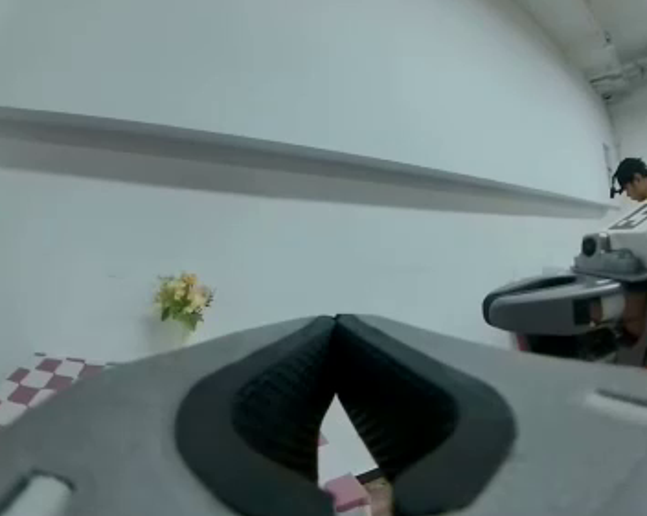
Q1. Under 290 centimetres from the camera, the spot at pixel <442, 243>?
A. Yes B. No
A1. A.

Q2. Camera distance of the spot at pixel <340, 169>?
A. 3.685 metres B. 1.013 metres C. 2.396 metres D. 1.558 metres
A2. B.

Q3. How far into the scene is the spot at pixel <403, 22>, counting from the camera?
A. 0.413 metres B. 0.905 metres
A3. B.

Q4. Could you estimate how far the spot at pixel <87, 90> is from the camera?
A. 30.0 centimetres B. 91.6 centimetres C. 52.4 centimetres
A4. C.

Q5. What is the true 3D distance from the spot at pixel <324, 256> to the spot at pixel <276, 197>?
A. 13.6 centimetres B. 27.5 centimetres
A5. B.

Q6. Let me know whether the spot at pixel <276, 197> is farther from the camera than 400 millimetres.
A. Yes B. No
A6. A.

